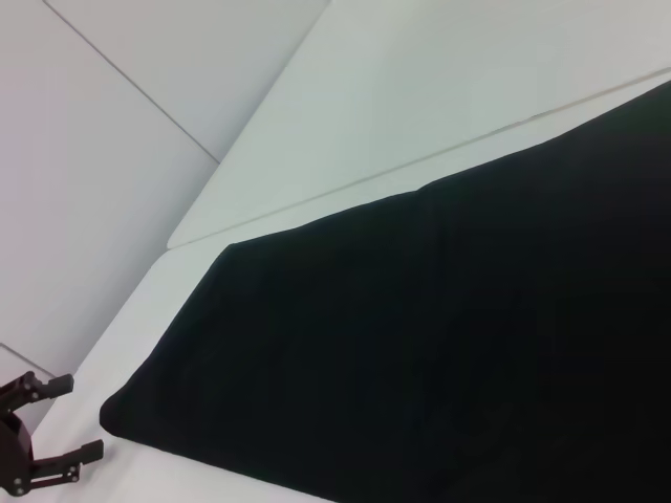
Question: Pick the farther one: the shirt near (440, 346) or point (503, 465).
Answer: the shirt near (440, 346)

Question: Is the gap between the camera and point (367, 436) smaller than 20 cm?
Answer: no

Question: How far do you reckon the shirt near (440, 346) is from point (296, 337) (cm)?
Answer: 14.7 cm

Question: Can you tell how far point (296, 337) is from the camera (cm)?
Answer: 46.9 cm

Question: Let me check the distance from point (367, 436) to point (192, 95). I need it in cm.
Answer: 78.2 cm

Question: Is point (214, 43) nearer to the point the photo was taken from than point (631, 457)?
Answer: no

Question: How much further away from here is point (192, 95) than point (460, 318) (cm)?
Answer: 64.7 cm

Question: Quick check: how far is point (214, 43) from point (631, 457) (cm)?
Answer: 94.9 cm

